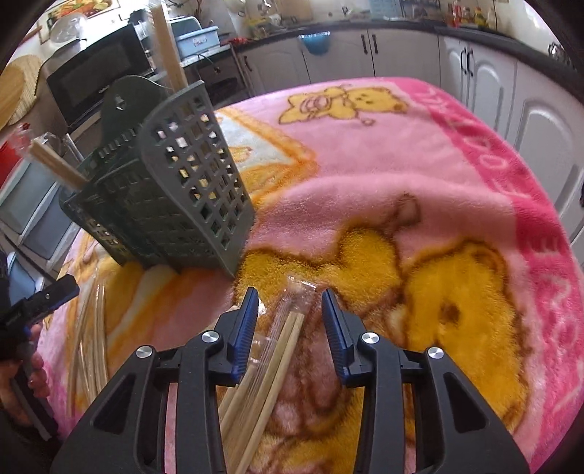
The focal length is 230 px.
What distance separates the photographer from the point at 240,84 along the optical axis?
3.926 feet

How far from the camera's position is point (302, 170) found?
21.4 cm

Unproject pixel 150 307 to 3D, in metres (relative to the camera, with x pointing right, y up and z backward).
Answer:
(-0.121, -0.059, -0.162)

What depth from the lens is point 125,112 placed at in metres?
0.13

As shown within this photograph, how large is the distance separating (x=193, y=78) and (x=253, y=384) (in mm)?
1800

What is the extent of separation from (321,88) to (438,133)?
0.914ft

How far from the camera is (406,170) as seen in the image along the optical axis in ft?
0.58

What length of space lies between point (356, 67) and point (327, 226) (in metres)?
1.33

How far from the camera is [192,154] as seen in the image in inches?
4.43

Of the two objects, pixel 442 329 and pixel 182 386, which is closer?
pixel 182 386

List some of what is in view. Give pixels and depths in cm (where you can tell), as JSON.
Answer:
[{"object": "blanket", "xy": [420, 175], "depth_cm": 16.4}, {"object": "microwave", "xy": [95, 80]}, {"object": "grey slotted utensil basket", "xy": [172, 186], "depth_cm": 9.9}]

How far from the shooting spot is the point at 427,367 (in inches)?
2.29

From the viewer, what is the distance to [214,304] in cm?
14.9

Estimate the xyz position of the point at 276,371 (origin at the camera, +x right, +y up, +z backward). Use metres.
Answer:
(-0.008, -0.075, -0.112)

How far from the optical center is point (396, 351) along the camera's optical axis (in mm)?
67

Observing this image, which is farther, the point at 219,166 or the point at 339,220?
the point at 339,220

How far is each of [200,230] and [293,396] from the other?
0.354ft

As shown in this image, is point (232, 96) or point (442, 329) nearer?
point (442, 329)
